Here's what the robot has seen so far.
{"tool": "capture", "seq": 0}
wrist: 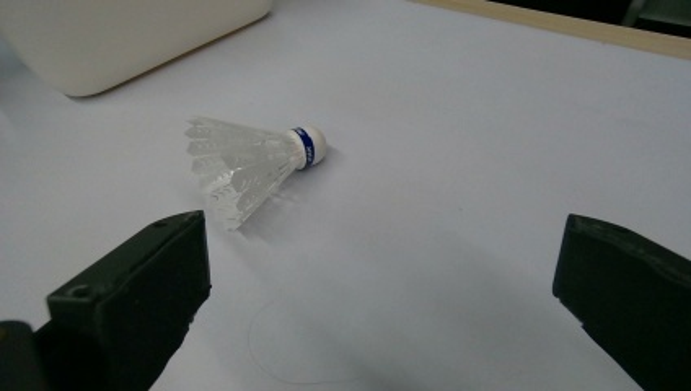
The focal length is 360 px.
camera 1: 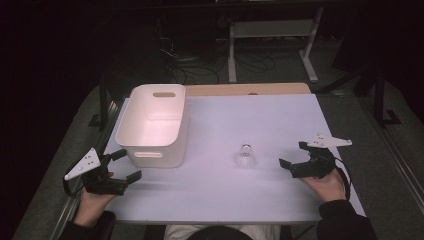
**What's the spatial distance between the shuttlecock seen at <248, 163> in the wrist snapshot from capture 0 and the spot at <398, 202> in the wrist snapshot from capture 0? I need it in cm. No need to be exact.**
9 centimeters

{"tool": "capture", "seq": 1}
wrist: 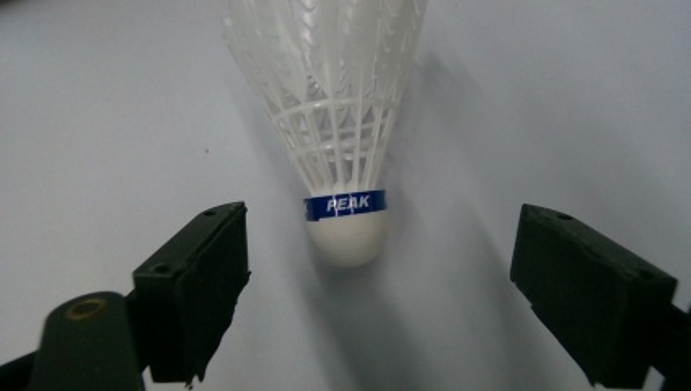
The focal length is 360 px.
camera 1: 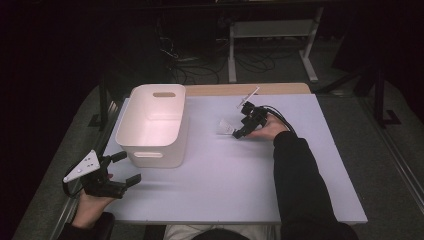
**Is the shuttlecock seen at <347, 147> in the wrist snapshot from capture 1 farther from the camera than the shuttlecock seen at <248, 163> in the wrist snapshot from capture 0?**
no

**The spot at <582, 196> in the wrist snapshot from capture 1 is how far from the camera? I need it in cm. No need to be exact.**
12 centimeters

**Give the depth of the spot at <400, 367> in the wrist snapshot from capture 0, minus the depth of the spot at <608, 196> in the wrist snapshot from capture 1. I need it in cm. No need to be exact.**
3 centimeters

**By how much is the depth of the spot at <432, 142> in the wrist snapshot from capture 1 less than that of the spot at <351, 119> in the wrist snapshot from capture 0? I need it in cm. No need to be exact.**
13 centimeters

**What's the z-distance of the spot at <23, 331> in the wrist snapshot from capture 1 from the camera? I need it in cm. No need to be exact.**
13 centimeters

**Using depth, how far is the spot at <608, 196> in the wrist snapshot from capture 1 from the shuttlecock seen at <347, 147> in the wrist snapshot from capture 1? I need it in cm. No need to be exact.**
9 centimeters

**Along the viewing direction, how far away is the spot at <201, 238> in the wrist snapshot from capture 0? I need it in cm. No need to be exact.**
9 centimeters

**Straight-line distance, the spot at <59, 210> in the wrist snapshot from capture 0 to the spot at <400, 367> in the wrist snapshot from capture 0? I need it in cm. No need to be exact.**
23 centimeters

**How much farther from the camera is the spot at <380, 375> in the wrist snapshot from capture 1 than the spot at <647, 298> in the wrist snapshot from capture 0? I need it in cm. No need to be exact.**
5 centimeters

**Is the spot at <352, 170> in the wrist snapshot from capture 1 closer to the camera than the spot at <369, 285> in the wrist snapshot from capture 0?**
yes

